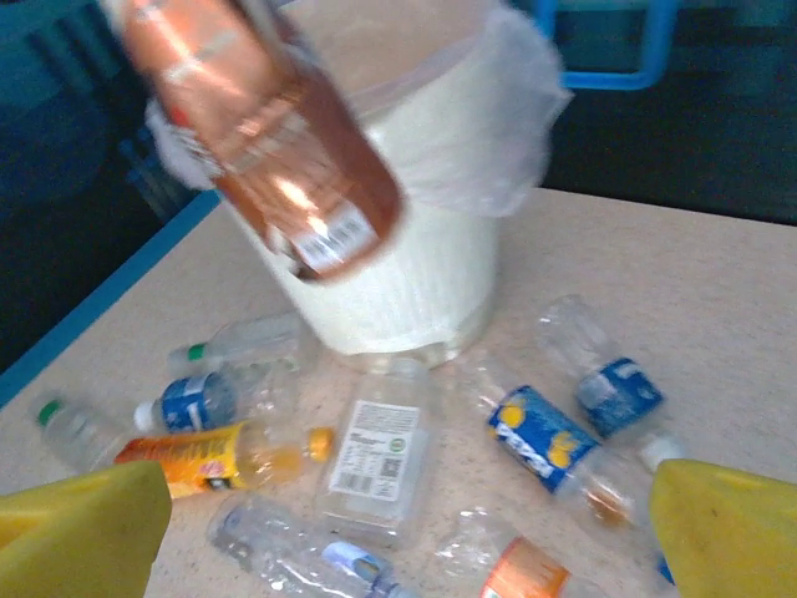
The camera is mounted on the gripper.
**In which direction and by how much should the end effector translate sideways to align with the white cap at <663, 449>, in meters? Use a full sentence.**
The arm's lateral step to align the jaws with the white cap at <663, 449> is 0.206 m to the right.

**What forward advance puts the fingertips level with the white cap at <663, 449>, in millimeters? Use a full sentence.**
Along the gripper's pointing direction, the white cap at <663, 449> lies ahead of the fingertips by 226 mm.

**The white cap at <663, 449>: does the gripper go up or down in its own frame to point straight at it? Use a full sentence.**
For pointing at the white cap at <663, 449>, the required vertical shift in gripper coordinates is down.

